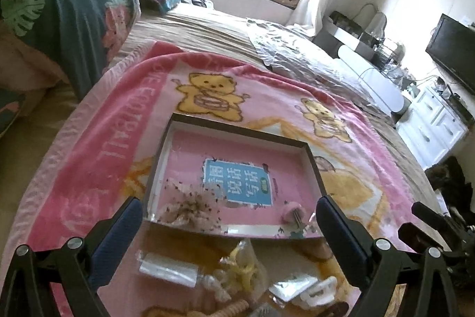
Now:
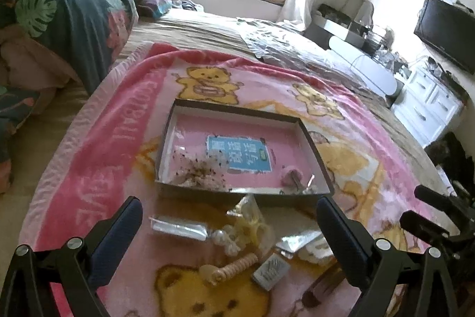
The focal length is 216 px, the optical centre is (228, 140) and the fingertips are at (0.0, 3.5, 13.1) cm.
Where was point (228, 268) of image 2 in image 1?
[217, 315]
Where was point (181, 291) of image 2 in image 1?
out of view
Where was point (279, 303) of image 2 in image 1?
out of view
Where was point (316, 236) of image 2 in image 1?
[311, 284]
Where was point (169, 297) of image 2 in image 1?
out of view
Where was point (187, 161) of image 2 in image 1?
[180, 193]
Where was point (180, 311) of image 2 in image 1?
out of view
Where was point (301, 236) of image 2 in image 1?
[296, 282]
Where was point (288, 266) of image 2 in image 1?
[279, 316]
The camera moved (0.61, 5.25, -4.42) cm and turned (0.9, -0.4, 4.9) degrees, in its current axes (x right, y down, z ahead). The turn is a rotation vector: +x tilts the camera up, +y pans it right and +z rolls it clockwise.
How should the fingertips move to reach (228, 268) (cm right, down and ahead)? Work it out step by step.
In image 1: (217, 315)
Lens distortion: too large to triangulate
Estimated depth ≈ 23.1 cm
Right of the camera ≈ 0.1 cm
Down from the camera ≈ 15.6 cm
Offset = (right, down, depth) - fingertips = (0.1, 15.6, 23.1) - (0.0, 3.5, 13.1) = (0.1, 12.1, 10.0) cm
Is that point where the fingertips would close? no
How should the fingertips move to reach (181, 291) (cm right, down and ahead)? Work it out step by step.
In image 1: out of view, so can't triangulate
Estimated depth ≈ 20.7 cm
Right of the camera ≈ -5.6 cm
Down from the camera ≈ 18.0 cm
Offset = (right, down, depth) - fingertips = (-5.6, 18.0, 20.7) - (0.0, 3.5, 13.1) = (-5.6, 14.5, 7.6) cm
Is that point where the fingertips would close? no
